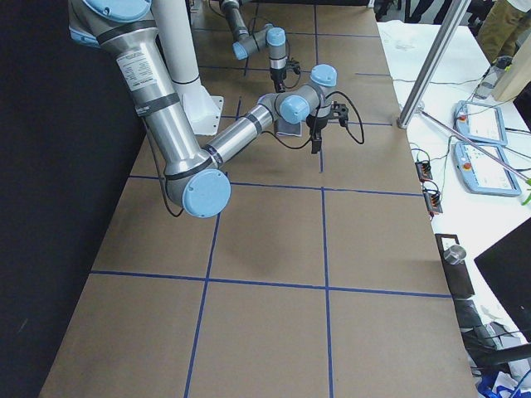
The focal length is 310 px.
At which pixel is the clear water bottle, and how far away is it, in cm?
(485, 90), 161.8 cm
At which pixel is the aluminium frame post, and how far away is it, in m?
(436, 54), 1.129 m
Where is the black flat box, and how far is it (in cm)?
(457, 277), 106.5 cm
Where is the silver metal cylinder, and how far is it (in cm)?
(455, 254), 108.8 cm
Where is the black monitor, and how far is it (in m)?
(506, 264), 0.881 m
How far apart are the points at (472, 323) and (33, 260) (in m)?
1.394
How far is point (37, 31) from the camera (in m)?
0.807
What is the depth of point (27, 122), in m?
0.810
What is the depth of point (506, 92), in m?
1.677
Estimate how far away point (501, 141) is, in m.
1.498
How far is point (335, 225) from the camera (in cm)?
114.1
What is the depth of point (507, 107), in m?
1.695
